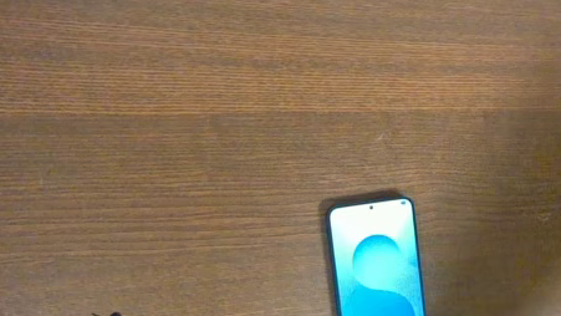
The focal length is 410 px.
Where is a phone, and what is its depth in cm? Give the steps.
Pixel: (372, 233)
Opposite edges: (336, 301), (422, 290)
Apparent size = √((422 - 336)² + (301 - 290)²) = 87 px
Actual size ≈ 7.5 cm
Distance from the camera = focal length × actual size / apparent size = 410 × 7.5 / 87 = 35.3 cm
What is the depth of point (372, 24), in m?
0.343
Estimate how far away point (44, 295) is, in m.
0.284
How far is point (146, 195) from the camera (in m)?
0.300
